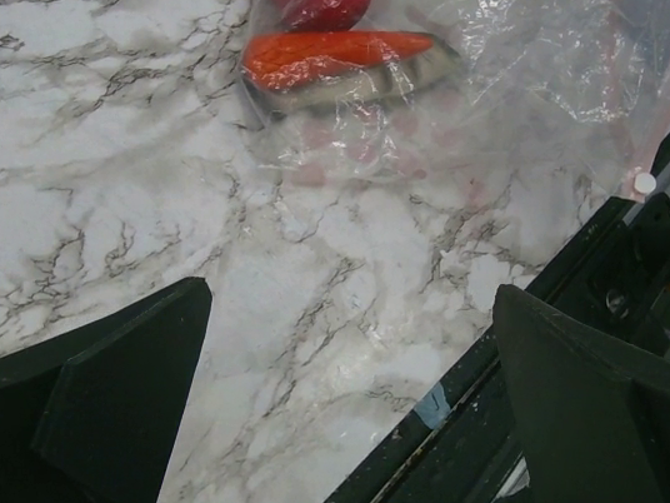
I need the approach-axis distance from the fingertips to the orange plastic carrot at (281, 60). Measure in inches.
About 9.3 in, forward only.
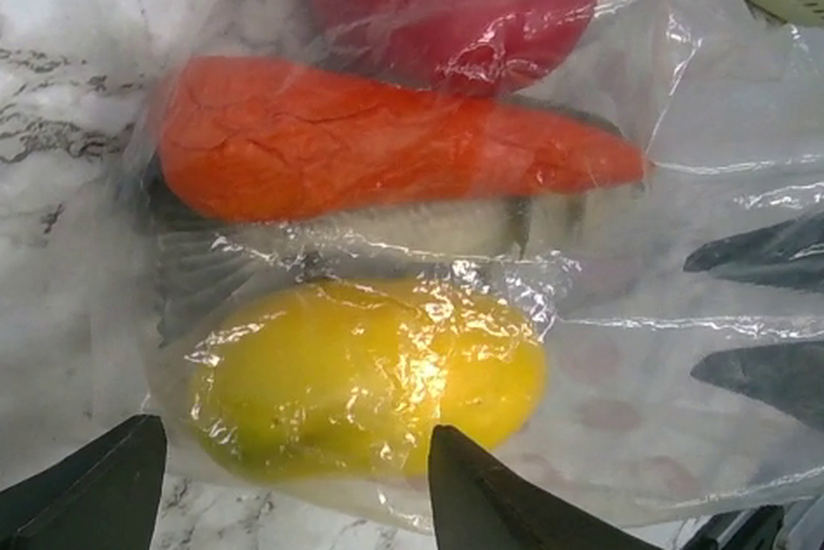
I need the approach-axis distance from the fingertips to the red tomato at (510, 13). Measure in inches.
About 3.8 in, forward only.
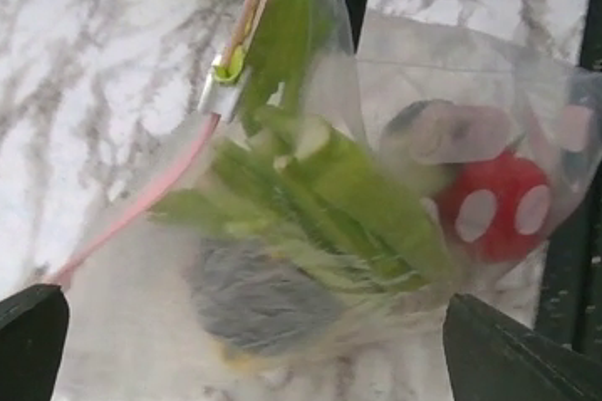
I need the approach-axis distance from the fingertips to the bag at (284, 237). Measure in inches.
About 2.4 in, forward only.
